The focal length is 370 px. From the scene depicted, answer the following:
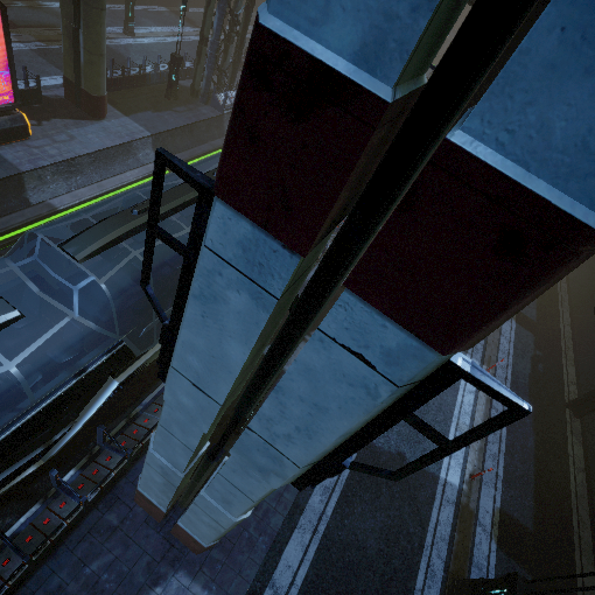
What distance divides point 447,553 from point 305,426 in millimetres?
10546

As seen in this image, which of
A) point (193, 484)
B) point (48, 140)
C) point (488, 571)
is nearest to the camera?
point (193, 484)

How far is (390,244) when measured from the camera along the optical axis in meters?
2.22

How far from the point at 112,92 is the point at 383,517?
23.6 meters

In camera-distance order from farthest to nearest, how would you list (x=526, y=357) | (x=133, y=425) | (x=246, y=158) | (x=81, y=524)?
(x=526, y=357) → (x=133, y=425) → (x=81, y=524) → (x=246, y=158)

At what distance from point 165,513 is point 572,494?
48.3ft

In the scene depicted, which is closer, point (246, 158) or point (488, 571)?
point (246, 158)

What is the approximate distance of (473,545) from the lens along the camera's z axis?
1161cm

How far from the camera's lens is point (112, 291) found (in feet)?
29.0

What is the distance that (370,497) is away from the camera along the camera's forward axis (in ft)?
37.1

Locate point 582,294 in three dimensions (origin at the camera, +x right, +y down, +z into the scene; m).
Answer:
(17.75, -0.22, 23.78)

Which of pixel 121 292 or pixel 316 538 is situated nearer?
pixel 121 292

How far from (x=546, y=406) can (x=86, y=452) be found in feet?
59.4

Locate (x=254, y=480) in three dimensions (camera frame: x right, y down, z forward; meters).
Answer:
(-0.59, 2.48, 5.13)

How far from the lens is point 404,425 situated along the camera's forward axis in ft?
44.0

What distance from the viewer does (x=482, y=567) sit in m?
11.3

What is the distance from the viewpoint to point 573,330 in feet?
72.9

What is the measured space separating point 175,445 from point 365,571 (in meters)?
7.37

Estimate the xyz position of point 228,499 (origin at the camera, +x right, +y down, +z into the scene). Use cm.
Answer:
(-113, 324, 603)

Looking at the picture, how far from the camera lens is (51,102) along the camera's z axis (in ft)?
57.8

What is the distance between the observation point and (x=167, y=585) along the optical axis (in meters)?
8.28

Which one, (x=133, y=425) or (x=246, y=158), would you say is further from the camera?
(x=133, y=425)

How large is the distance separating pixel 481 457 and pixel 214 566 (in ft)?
32.5
